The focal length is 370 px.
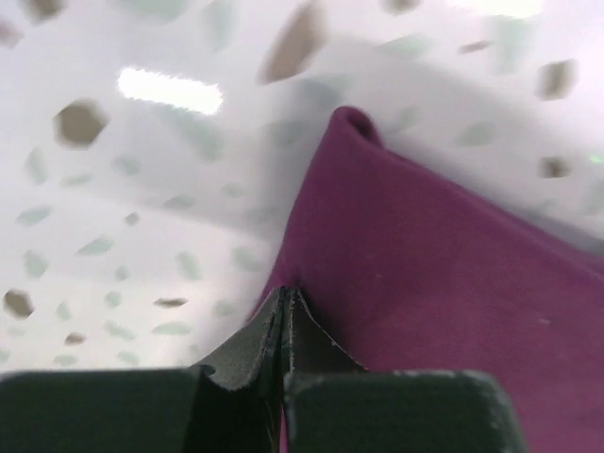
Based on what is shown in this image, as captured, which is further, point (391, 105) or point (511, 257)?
point (511, 257)

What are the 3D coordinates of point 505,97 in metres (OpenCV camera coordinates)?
(0.069, -0.046, 0.128)

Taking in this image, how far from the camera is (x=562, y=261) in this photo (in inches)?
6.16

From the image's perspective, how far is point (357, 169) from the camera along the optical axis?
0.436ft

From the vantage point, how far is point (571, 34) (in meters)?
0.116

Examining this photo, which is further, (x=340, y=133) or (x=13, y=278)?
(x=13, y=278)

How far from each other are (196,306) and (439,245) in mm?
121

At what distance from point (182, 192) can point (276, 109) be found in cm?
5.1

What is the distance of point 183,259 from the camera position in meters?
0.167

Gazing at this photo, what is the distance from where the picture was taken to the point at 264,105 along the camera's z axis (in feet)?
0.410

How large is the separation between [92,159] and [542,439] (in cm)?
26.8

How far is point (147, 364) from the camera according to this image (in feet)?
0.716

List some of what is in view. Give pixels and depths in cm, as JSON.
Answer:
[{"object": "pack", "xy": [434, 302], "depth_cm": 16.3}]

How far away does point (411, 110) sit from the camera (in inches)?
5.07

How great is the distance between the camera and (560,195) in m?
0.156

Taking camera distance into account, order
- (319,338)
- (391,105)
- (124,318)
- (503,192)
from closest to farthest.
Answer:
(319,338), (391,105), (503,192), (124,318)

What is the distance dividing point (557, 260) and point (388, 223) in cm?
7.8

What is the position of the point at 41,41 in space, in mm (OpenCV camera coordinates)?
(-80, -56, 109)
